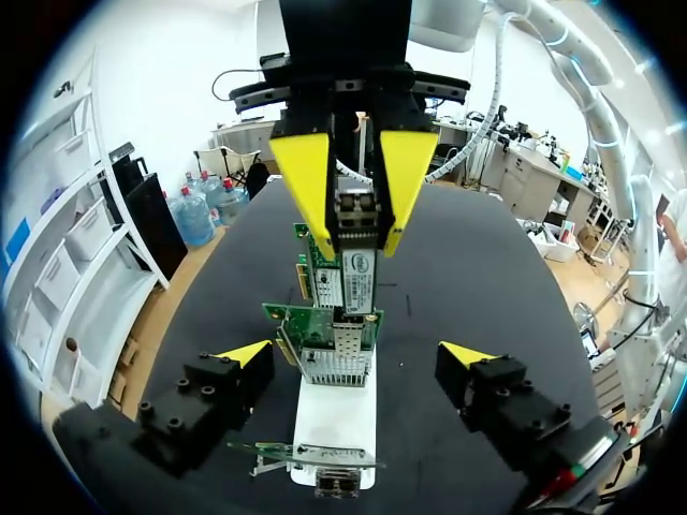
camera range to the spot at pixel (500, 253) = 15.1 inches
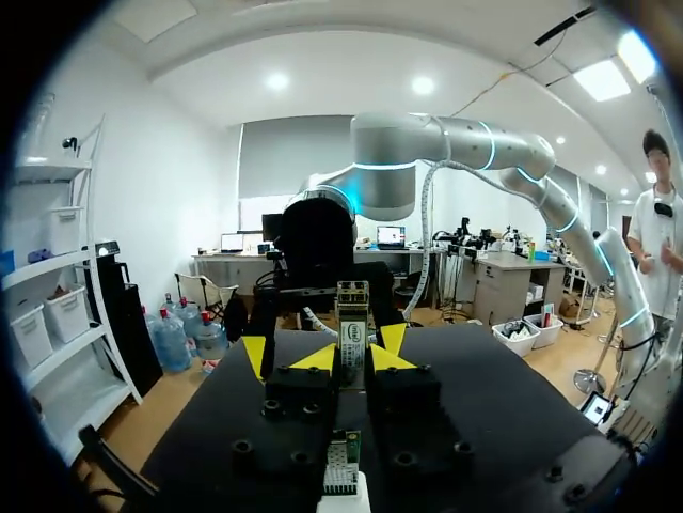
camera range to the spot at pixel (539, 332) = 52.9 inches
